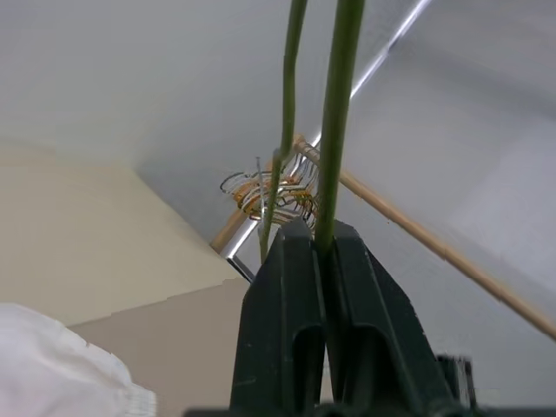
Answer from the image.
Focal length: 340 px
The spot at pixel (107,346) has a depth from the camera of 31.6 cm.
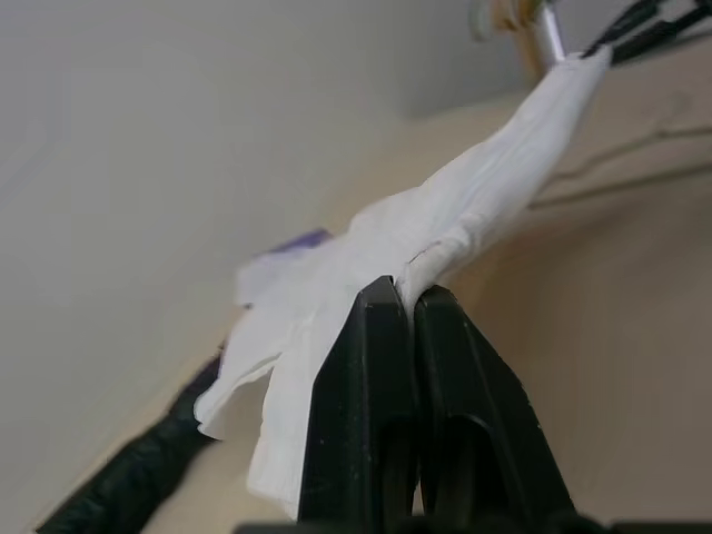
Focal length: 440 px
The spot at pixel (98,508) has a depth from the camera of 36.3 cm.
